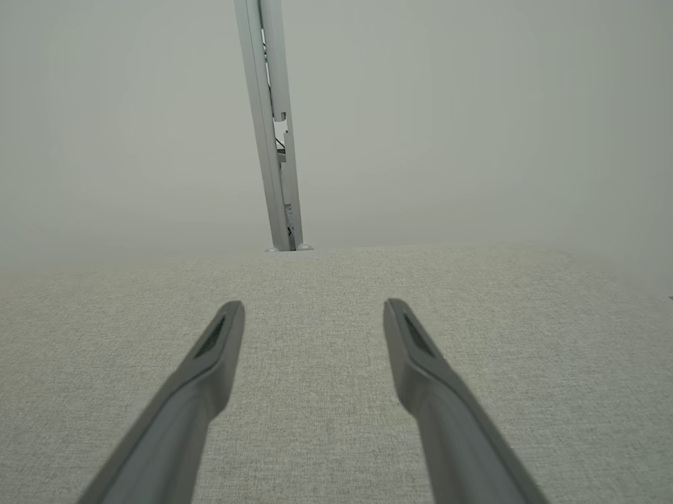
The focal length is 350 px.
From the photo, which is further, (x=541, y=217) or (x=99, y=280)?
(x=541, y=217)

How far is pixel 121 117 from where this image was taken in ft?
2.017

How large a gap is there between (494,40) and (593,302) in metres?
0.473

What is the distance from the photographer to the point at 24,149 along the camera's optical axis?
62.0 cm

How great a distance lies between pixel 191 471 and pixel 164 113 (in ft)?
2.268

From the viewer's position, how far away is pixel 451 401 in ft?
0.237

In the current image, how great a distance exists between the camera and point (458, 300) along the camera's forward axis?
0.327 meters

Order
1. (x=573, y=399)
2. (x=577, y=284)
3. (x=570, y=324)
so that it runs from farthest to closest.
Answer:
(x=577, y=284) > (x=570, y=324) > (x=573, y=399)

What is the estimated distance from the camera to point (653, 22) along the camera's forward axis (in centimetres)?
57.1

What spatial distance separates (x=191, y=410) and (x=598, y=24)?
2.557ft

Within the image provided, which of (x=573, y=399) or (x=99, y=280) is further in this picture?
(x=99, y=280)

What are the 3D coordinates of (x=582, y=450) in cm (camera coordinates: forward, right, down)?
(19.3, 14.0, 11.3)

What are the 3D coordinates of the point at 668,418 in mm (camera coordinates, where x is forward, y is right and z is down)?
(210, 204, 103)

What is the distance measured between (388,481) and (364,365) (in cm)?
8.3

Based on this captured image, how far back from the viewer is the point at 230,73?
1.980 feet

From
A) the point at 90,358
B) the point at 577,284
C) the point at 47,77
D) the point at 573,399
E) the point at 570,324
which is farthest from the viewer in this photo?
the point at 47,77

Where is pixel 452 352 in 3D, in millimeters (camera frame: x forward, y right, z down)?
(263, 88, 77)

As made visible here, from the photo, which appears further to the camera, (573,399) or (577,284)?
(577,284)

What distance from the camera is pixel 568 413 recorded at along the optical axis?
216mm

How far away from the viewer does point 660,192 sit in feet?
2.262

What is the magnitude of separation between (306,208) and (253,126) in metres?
0.184

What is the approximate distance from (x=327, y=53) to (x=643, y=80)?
0.529 meters

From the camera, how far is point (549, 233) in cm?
73.1
